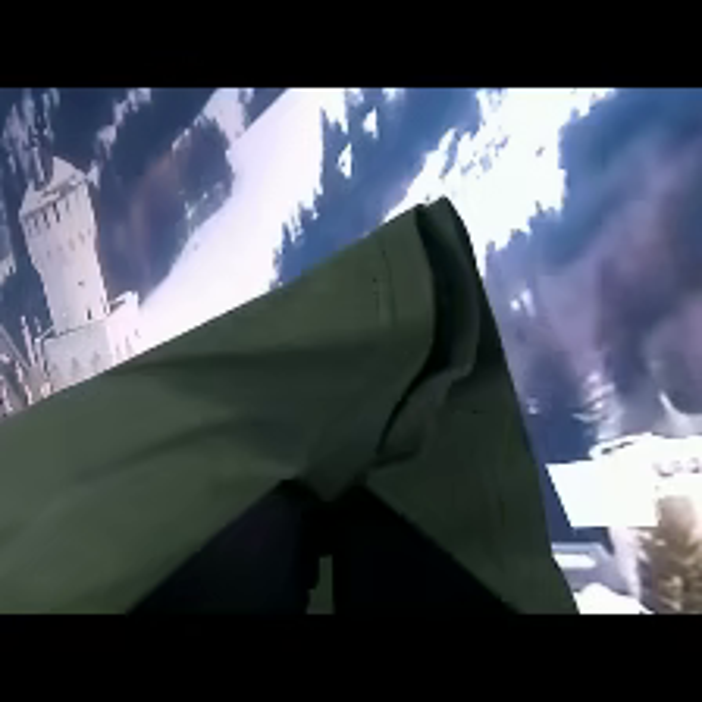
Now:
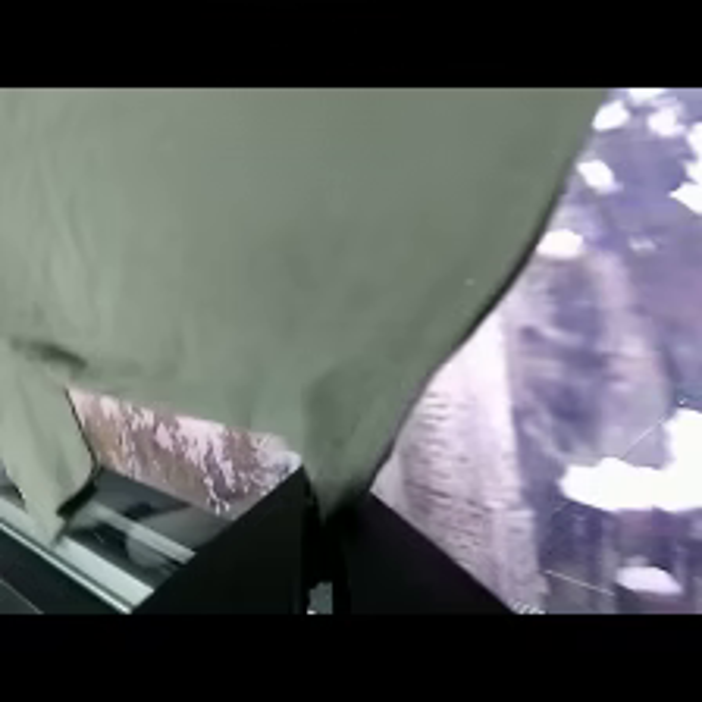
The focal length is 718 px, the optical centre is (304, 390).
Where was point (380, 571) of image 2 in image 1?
on the gripper
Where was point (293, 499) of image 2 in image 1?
on the gripper
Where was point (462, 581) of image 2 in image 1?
on the gripper
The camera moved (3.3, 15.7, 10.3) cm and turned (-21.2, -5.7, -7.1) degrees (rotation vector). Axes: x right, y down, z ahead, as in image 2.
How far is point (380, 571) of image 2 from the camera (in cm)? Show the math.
Same point in image 1: it moves with the camera, so can't triangulate
Depth by eye ≈ 10.9 cm
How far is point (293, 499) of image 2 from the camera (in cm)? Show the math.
Same point in image 1: it moves with the camera, so can't triangulate
Depth by eye ≈ 14.1 cm
